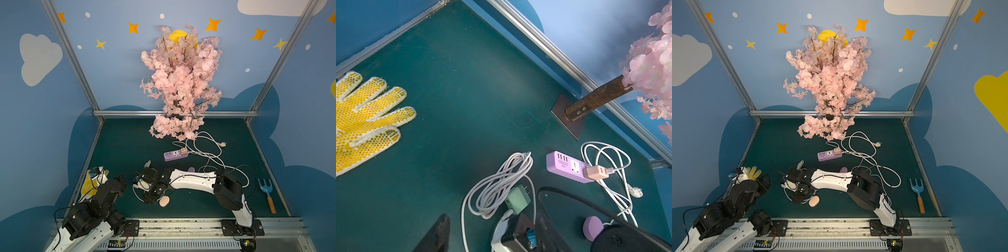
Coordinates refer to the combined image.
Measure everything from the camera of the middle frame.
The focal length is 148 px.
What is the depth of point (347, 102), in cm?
24.9
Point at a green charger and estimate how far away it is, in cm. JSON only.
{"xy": [518, 199], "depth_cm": 29.4}
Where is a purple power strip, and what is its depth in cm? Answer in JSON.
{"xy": [567, 166], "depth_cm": 39.3}
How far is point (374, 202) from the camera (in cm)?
22.2
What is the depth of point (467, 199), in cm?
28.1
